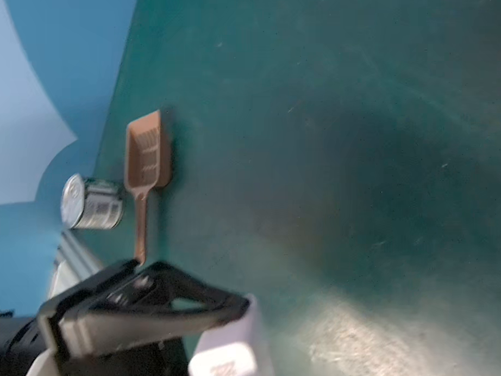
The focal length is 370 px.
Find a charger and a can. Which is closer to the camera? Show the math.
Charger: at (231, 354), depth: about 16.3 cm
Can: at (90, 204), depth: about 55.0 cm
Depths: 16.3 < 55.0
Answer: charger
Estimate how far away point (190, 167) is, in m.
0.488
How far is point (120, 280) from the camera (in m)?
0.218
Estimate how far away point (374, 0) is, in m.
0.335
